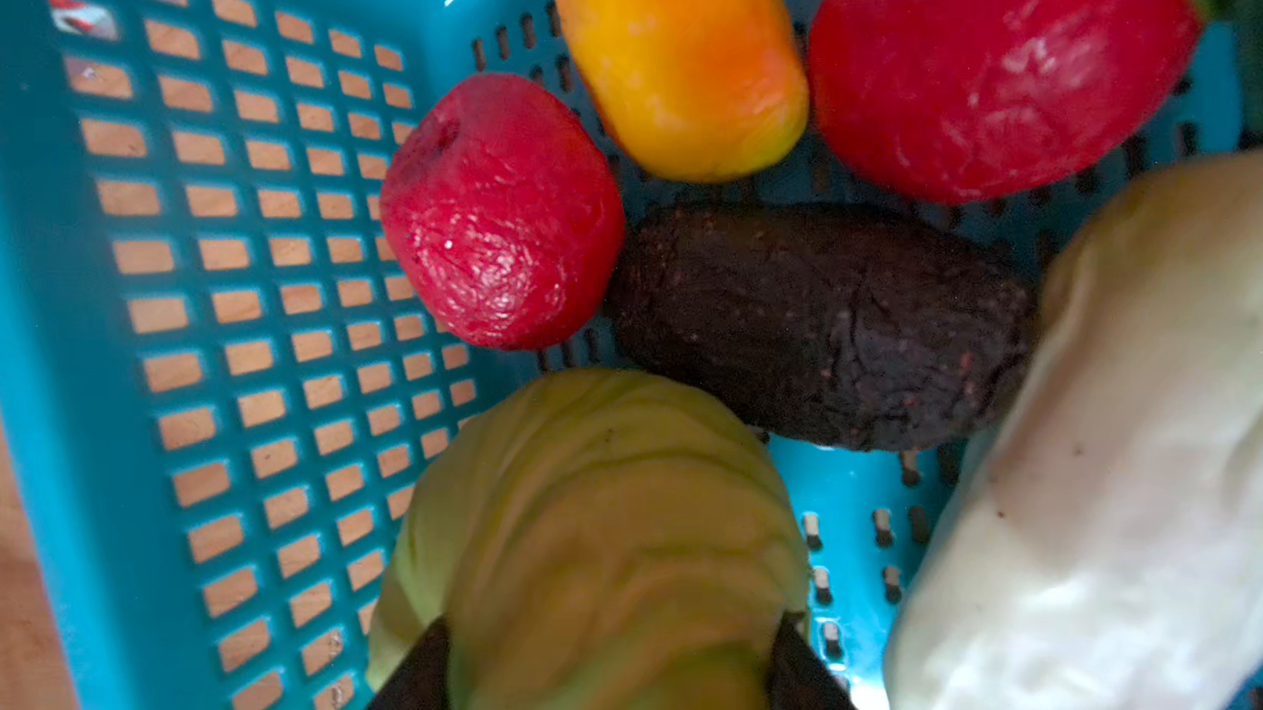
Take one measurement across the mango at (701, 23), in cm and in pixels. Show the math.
True span ≈ 4.5 cm
Opposite edges: (571, 53), (785, 5)
Span in pixels = √((785 − 571)² + (53 − 5)²) = 219 px
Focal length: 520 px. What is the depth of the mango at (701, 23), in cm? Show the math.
Distance = focal length × true span ÷ span in pixels = 520 × 4.5 ÷ 219 = 10.7 cm
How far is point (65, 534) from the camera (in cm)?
8.7
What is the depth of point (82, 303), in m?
0.090
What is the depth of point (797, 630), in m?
0.085
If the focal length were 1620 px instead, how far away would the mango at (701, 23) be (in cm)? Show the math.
Distance = focal length × true span ÷ span in pixels = 1620 × 4.5 ÷ 219 = 33.3 cm
